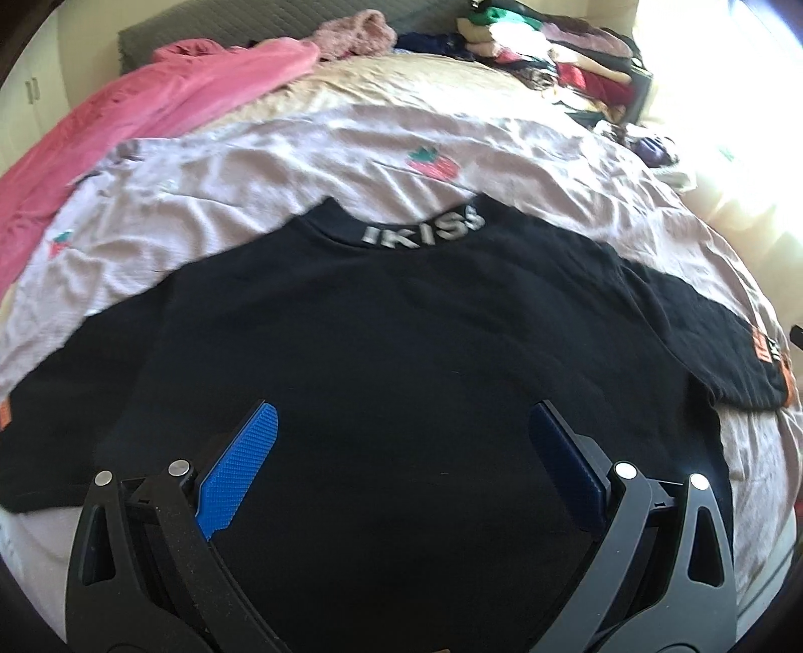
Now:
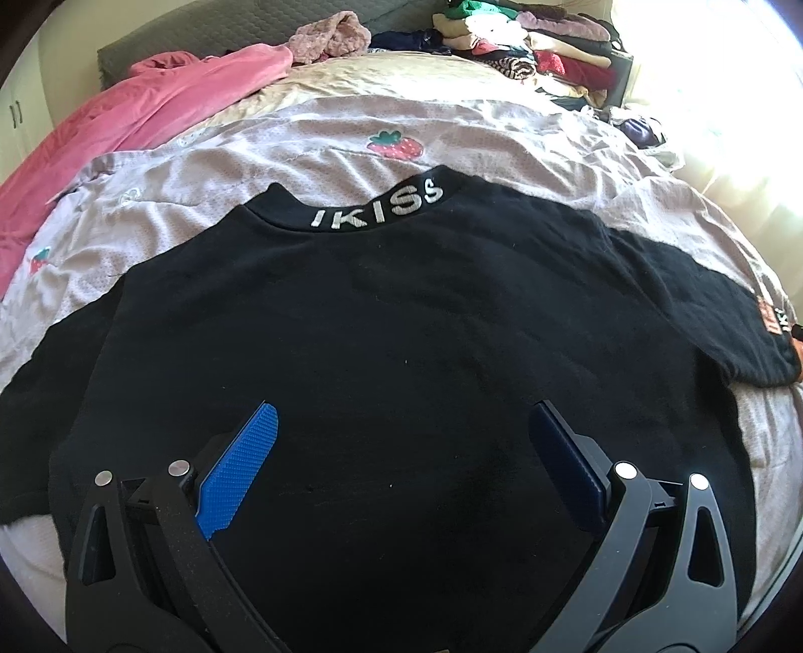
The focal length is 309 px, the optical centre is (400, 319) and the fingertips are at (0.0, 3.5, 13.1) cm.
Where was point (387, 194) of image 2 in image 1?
[433, 217]
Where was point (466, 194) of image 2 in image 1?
[504, 224]
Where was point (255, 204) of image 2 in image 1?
[312, 216]
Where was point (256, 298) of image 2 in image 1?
[320, 308]
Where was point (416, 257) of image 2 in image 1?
[460, 280]
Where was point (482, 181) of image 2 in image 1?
[516, 211]
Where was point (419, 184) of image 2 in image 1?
[461, 211]
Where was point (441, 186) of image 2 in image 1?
[482, 214]
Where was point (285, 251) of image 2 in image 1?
[341, 264]
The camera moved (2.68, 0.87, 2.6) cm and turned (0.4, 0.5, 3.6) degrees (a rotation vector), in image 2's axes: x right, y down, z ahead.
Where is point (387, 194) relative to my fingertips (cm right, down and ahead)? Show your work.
Match in image 1: (433, 217)
Lens distortion: small
With the camera's turn undone = (433, 217) rotated by (-0.4, -0.5, -3.6) degrees = (424, 218)
Parallax in x = 424 - 387 = 37 px
Pixels from centre = 424 - 400 = 24 px
Depth = (focal length * move right - pixels from centre * move ahead) / parallax = (309 * 2.68 - 24 * 2.6) / 37 = (828.12 - 62.4) / 37 = 765.72 / 37 = 20.7 cm
Right of the camera ≈ -0.9 cm
Down from the camera ≈ -8.9 cm
From the fingertips = (right, down, depth) - fingertips = (-0.9, -8.9, 20.7) - (0.0, 3.5, 13.1) = (-0.9, -12.4, 7.6) cm
Between the fingers? no
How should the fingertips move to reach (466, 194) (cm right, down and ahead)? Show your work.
Match in image 1: (504, 224)
Lens distortion: small
With the camera's turn undone = (504, 224) rotated by (-0.4, -0.5, -3.6) degrees = (495, 220)
Parallax in x = 495 - 466 = 29 px
Pixels from centre = 495 - 400 = 95 px
Depth = (focal length * move right - pixels from centre * move ahead) / parallax = (309 * 2.68 - 95 * 2.6) / 29 = (828.12 - 247) / 29 = 581.12 / 29 = 20.0 cm
Right of the camera ≈ 4.6 cm
Down from the camera ≈ -8.7 cm
From the fingertips = (right, down, depth) - fingertips = (4.6, -8.7, 20.0) - (0.0, 3.5, 13.1) = (4.6, -12.2, 6.9) cm
Between the fingers? no
